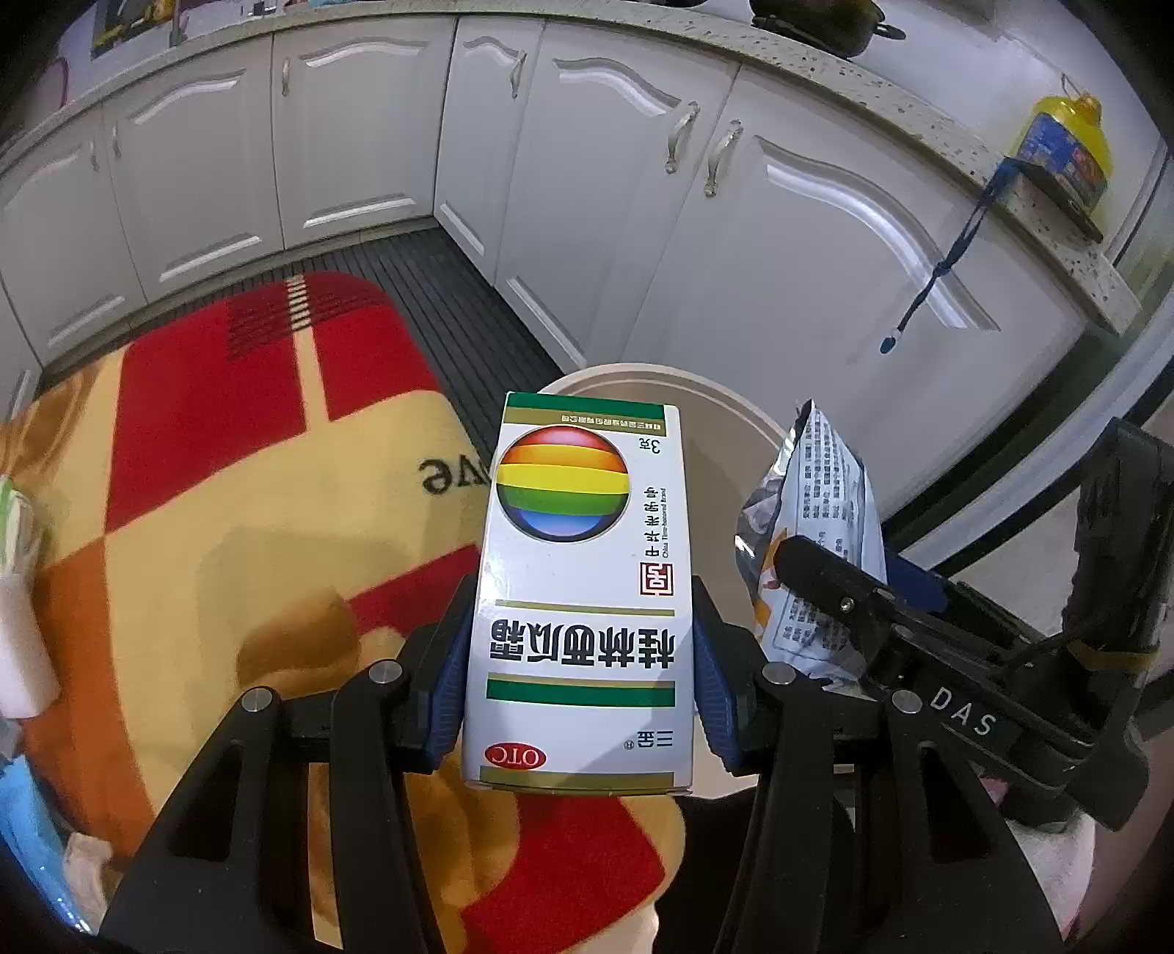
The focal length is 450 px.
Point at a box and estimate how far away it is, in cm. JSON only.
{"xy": [580, 654], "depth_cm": 9.4}
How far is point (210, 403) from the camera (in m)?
0.175
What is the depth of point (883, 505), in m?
0.426
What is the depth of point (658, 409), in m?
0.128
